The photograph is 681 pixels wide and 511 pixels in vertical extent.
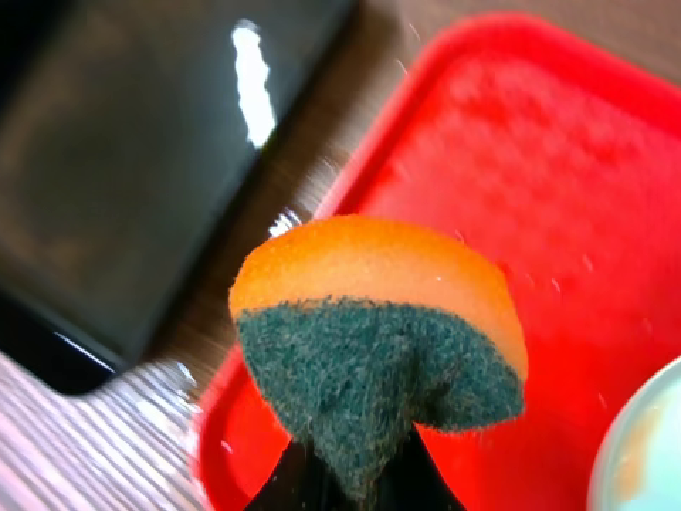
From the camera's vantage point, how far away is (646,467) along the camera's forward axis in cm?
20.9

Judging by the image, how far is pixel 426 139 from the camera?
24.5 cm

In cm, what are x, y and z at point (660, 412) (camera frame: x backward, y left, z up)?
(-21.1, -15.3, -7.5)

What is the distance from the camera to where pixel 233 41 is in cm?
26.6

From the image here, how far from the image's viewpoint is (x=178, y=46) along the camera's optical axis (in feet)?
0.890

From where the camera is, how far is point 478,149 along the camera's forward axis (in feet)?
0.789

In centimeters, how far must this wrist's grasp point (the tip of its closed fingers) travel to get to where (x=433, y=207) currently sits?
16.4

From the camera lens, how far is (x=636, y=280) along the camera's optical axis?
0.222 m

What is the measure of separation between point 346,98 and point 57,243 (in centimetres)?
18.4

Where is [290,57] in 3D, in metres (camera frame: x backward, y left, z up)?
(-0.259, 0.028, 0.111)

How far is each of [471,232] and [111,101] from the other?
22.0 cm

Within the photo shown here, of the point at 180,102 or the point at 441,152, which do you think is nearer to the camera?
the point at 441,152

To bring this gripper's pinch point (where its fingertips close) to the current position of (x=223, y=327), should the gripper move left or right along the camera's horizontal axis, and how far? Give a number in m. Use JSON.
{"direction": "left", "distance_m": 0.066}

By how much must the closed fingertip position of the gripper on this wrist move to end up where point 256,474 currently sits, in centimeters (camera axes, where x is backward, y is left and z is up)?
(-14.4, 4.7, -8.0)

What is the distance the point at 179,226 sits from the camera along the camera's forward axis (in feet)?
0.850

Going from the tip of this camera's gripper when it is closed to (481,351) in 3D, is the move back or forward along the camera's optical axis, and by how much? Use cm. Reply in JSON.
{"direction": "back", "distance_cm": 2.0}

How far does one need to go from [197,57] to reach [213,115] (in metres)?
0.037

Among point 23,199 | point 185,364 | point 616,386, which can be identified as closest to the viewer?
point 616,386

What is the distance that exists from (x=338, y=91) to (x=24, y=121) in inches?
7.44

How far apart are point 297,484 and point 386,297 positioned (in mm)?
29

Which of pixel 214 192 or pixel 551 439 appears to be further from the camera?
pixel 214 192

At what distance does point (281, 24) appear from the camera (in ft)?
0.861

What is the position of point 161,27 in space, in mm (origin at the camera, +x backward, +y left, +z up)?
(-274, 105, 134)

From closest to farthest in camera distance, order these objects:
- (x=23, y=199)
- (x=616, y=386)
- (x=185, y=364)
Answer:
(x=616, y=386) < (x=185, y=364) < (x=23, y=199)

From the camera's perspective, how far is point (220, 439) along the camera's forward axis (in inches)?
9.48

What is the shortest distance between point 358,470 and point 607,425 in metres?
0.208

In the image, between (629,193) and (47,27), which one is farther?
(47,27)
